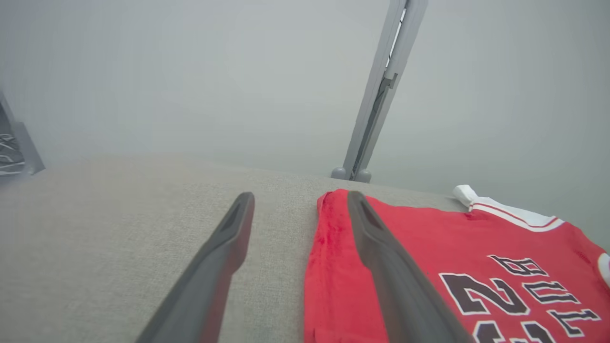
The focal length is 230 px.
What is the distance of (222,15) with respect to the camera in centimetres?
48.7

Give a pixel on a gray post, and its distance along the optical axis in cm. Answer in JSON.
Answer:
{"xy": [381, 95], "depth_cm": 57.6}

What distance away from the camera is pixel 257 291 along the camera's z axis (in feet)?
0.635

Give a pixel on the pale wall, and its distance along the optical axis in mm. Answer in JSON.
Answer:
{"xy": [191, 72], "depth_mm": 549}

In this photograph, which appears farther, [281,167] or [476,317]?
[281,167]

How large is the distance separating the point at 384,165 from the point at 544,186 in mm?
509

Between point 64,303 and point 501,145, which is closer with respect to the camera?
point 64,303

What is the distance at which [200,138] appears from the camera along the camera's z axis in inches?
25.31

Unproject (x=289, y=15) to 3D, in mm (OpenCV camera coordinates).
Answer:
(-34, -348, 483)

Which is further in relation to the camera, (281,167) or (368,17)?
(281,167)

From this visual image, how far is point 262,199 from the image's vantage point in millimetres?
302

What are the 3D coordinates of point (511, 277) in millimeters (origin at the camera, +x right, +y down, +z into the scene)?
(222, 104, 241)

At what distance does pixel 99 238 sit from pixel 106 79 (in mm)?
554

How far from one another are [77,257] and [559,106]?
3.153 ft

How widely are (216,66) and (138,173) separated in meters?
0.346

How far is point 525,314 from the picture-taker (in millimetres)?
205

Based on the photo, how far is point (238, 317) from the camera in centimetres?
17.4

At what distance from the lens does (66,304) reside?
0.162 meters

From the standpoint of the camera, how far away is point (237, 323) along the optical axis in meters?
0.171
